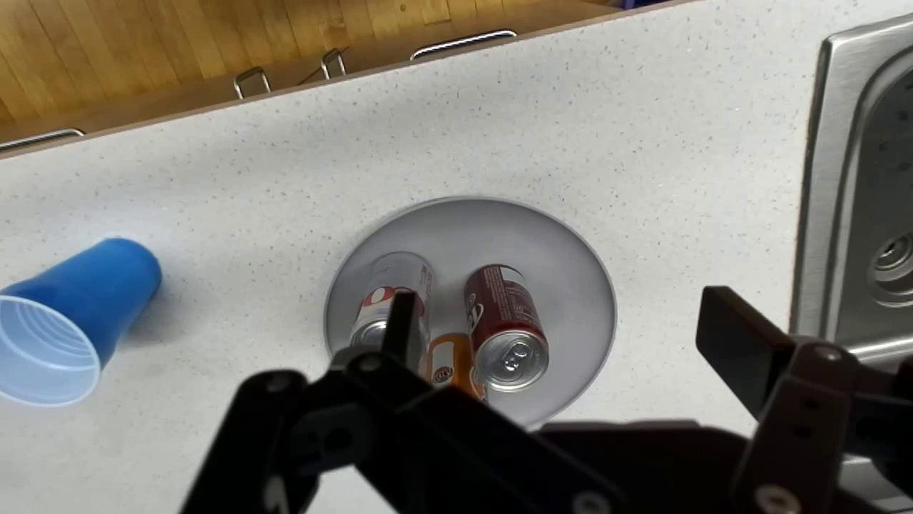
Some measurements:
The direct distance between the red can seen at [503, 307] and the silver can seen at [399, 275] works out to 3.4 inches.
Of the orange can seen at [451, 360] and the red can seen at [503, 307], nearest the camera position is the red can.
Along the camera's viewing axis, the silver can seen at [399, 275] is 16.1 inches out.
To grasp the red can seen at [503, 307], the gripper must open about 2.0 inches.
